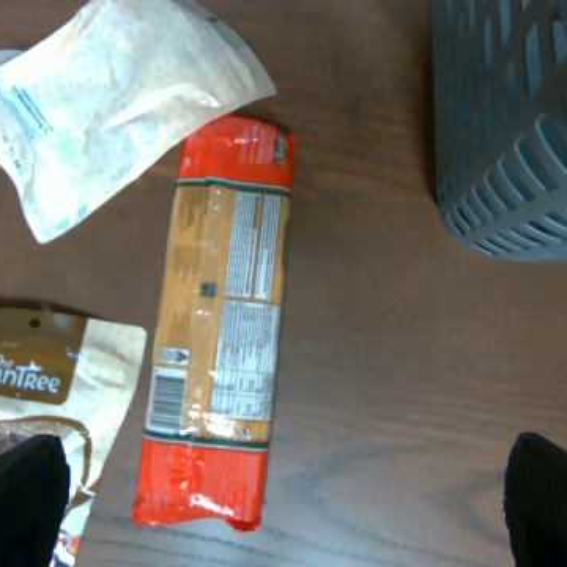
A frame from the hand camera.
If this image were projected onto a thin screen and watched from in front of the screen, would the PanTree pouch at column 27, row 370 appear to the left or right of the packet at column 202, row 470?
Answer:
left
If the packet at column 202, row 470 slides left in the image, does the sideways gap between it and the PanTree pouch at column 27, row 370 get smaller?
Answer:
yes
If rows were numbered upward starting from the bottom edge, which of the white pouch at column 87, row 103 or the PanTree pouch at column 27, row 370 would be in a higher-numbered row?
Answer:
the white pouch
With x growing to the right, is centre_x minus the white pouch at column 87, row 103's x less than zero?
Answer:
no
